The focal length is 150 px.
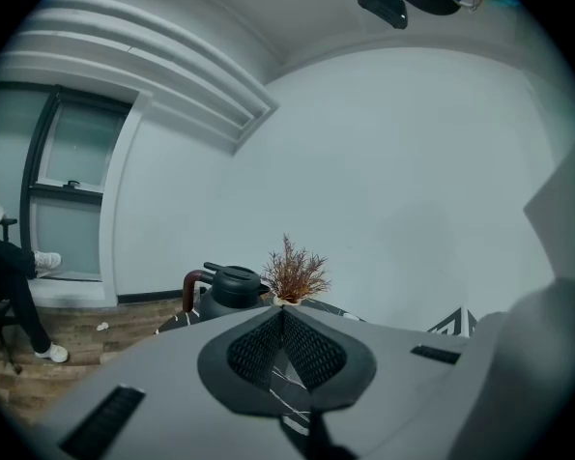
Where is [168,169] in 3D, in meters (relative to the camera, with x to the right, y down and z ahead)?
(-1.003, -0.519, 0.977)

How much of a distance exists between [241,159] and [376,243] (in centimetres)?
129.6

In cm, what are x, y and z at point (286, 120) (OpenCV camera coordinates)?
(-0.2, -85.7, 98.6)

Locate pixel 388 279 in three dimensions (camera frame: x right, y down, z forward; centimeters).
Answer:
(43.9, 21.3, 54.3)

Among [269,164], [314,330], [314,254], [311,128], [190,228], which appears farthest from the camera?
[190,228]

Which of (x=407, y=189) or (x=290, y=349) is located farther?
(x=407, y=189)

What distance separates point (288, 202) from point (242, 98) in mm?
1041

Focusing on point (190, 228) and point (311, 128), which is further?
point (190, 228)

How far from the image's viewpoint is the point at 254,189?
1100 millimetres

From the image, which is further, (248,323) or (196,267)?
(196,267)

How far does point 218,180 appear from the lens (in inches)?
53.00

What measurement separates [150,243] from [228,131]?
1.307 m

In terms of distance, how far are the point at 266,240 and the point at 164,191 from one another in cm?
98.3

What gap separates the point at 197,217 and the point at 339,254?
1292 millimetres

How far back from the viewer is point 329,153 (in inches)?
30.14

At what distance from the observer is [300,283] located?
431 mm

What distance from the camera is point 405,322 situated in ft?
1.536

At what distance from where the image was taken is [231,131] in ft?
4.257

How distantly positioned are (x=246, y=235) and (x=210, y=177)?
0.729m

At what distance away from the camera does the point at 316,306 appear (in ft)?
2.042

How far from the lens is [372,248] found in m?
0.601

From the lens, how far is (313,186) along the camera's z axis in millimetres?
806

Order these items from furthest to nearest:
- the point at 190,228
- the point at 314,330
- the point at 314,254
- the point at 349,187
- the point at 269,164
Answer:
1. the point at 190,228
2. the point at 269,164
3. the point at 314,254
4. the point at 349,187
5. the point at 314,330
